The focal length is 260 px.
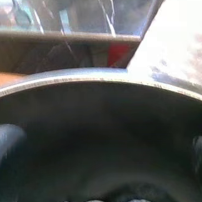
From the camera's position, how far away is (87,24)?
0.395 metres

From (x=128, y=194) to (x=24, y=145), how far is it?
18.3cm

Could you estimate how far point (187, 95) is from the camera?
0.451 ft

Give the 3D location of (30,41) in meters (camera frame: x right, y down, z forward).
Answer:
(-0.106, -0.090, 0.382)

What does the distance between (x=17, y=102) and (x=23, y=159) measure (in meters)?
0.092

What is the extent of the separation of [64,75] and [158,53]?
0.065 m

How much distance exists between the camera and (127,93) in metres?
0.156

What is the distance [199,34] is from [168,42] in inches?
0.92

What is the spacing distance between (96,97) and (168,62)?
52 millimetres

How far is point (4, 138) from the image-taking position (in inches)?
3.12

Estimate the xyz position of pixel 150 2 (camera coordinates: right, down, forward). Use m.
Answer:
(0.075, -0.148, 0.395)

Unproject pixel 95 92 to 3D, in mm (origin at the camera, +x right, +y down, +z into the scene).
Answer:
(-3, -6, 166)

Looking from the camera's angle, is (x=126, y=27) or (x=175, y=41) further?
(x=126, y=27)

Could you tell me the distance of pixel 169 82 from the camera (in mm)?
140

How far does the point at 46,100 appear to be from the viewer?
0.176 m

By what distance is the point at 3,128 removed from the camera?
0.285 ft

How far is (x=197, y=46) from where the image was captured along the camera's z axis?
0.488 feet

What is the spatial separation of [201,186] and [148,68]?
10.6 centimetres

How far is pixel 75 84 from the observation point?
0.166 metres
